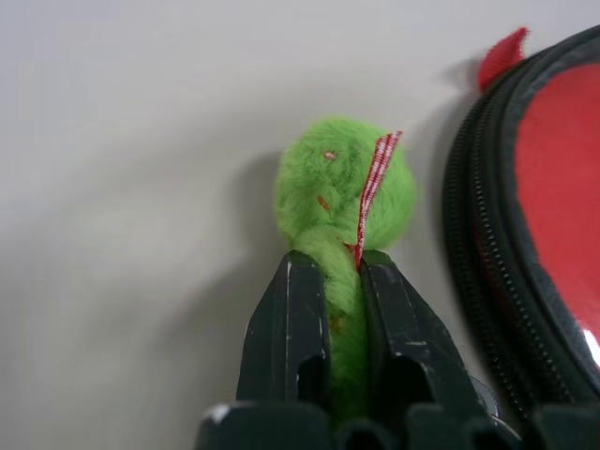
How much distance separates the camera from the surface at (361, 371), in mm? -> 68 millimetres
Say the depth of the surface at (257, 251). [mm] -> 110 millimetres
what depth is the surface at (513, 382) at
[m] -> 0.092 metres
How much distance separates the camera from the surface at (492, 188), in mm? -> 103 millimetres
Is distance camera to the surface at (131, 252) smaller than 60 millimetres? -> No
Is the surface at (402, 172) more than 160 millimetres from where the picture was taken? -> No
